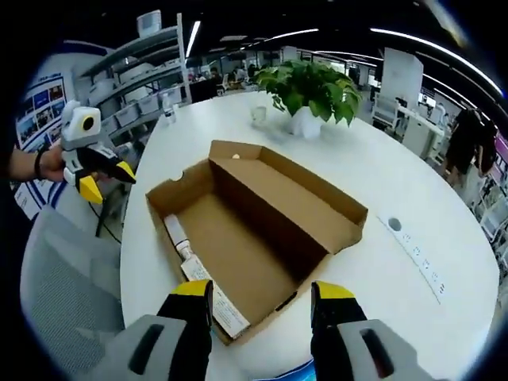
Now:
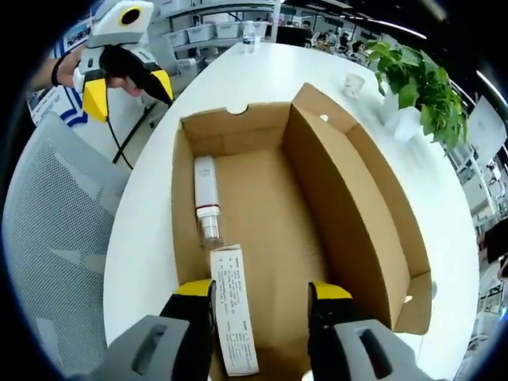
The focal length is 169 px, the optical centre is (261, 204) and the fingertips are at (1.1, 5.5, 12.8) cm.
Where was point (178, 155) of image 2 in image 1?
[155, 218]
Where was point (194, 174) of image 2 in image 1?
[167, 227]
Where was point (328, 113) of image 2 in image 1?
[237, 152]
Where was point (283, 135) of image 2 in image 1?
[213, 180]
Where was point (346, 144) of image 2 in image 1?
[260, 167]
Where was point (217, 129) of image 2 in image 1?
[170, 194]
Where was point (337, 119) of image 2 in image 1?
[246, 152]
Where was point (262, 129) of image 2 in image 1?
[198, 183]
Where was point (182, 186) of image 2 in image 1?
[164, 238]
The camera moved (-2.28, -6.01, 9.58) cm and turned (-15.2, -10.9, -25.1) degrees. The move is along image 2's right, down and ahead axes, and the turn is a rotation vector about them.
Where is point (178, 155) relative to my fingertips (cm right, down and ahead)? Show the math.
Same point in image 1: (155, 218)
Lens distortion: too large to triangulate
Estimated depth ≈ 15.9 cm
Right of the camera ≈ -8.8 cm
Down from the camera ≈ -5.2 cm
Offset = (right, down, depth) − fingertips = (-8.8, -5.2, 15.9) − (1.1, 5.5, 12.8) = (-9.9, -10.7, 3.1) cm
Between the fingers? no
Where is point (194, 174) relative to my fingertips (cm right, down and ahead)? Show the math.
Same point in image 1: (167, 227)
Lens distortion: noticeable, but triangulation still works here
Corrected for the turn = (167, 227) rotated by (15.2, 10.9, 25.1) degrees = (211, 150)
Disparity in y = 150 − 174 = -24 px
Pixels from centre = 150 − 204 = -54 px
Depth = (focal length × move down − pixels from centre × move ahead) / disparity = (169 × (-6.01) − (-54) × 9.58) / (-24) = (-1015.69 − (-517.32)) / (-24) = -498.37 / (-24) = 20.8 cm
Right of the camera ≈ -8.8 cm
Down from the camera ≈ -4.0 cm
Offset = (right, down, depth) − fingertips = (-8.8, -4.0, 20.8) − (1.1, 5.5, 12.8) = (-9.9, -9.5, 8.0) cm
Between the fingers? no
